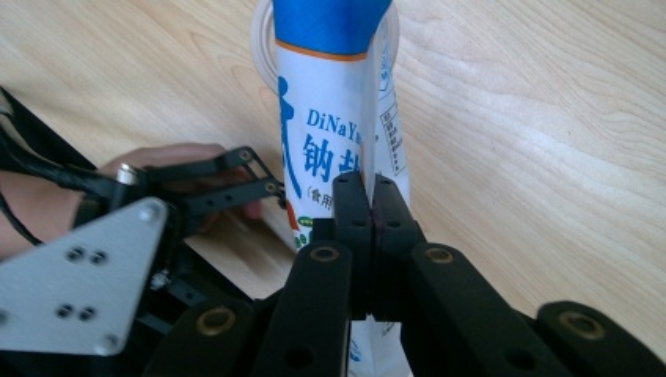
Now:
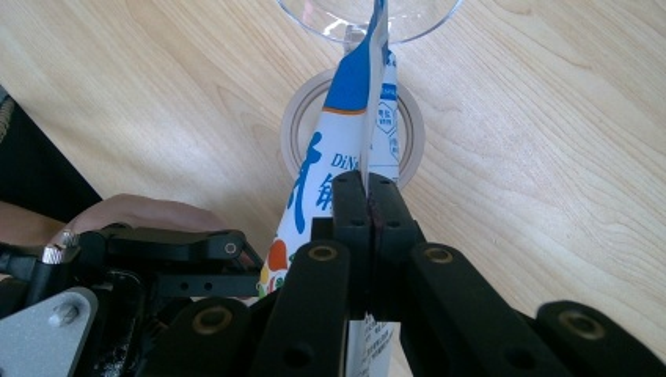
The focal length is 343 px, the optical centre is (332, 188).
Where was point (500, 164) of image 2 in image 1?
[489, 68]
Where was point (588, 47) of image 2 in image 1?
out of view
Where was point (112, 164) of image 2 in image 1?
[97, 128]
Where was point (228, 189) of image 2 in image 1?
[216, 135]
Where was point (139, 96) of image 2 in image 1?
[113, 56]
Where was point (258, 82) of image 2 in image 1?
[230, 22]
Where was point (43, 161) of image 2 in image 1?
[30, 136]
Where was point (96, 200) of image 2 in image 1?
[89, 168]
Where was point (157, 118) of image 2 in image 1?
[135, 75]
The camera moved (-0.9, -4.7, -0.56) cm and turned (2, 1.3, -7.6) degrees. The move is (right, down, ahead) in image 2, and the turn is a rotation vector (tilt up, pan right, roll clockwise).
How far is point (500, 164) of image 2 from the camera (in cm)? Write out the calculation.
Same point in image 1: (489, 68)
Lens distortion: small
With the camera's turn undone = (489, 68) rotated by (-2, -1.3, 7.6) degrees = (491, 103)
Disparity in y = 103 - 164 = -61 px
Pixels from centre = 103 - 188 = -85 px
Depth = (focal length × move down - pixels from centre × move ahead) / disparity = (343 × (-4.7) - (-85) × (-0.56)) / (-61) = (-1612.1 - 47.6) / (-61) = -1659.7 / (-61) = 27.2 cm
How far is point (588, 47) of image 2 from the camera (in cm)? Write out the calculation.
Same point in image 1: out of view, so can't triangulate
Depth by eye ≈ 26.7 cm
